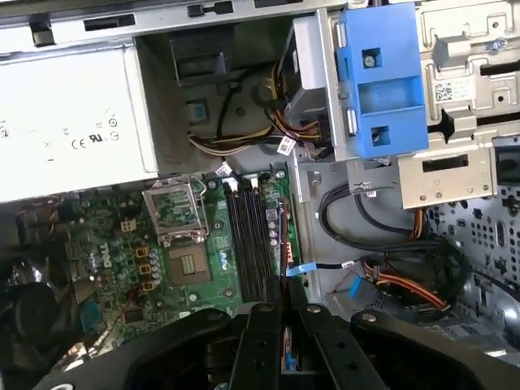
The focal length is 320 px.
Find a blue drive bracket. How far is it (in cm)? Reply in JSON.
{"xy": [379, 60], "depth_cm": 18.0}
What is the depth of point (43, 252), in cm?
25.8
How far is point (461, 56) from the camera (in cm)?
18.4
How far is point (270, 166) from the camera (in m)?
0.339
